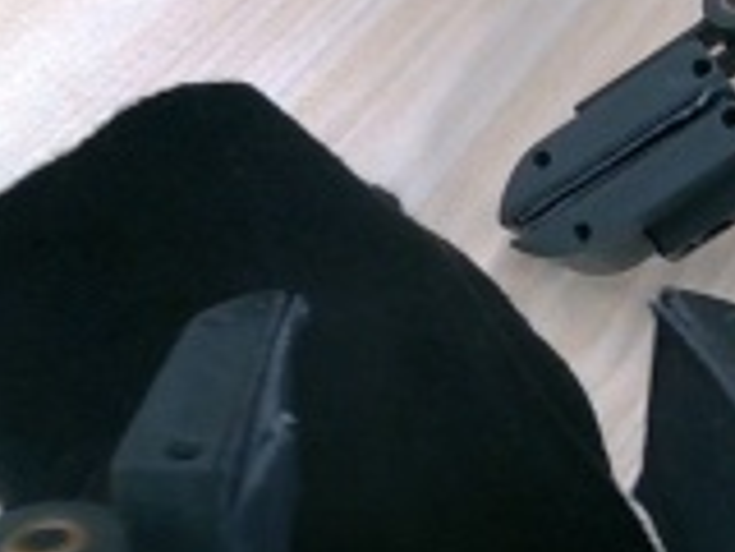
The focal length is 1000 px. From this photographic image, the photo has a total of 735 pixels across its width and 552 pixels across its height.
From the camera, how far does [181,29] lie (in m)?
0.180

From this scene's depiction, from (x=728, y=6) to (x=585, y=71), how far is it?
0.187 ft

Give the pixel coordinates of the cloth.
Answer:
(369, 517)

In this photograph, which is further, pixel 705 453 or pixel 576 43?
pixel 576 43

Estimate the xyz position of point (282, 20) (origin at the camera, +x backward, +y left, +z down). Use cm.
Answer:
(-18.7, 1.6, -4.7)

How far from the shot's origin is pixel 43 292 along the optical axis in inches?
5.45

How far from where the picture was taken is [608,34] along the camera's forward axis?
209 mm

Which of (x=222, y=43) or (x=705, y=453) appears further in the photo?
(x=222, y=43)

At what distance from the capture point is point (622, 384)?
0.574ft

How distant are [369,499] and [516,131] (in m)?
0.100

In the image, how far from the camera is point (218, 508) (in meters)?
0.071

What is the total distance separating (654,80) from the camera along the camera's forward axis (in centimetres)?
14.7

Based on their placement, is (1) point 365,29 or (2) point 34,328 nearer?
(2) point 34,328

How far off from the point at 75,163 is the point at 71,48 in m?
0.026

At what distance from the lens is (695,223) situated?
0.495ft

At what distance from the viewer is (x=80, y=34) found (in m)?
0.174

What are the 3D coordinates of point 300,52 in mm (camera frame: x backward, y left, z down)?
(-186, 12, -41)
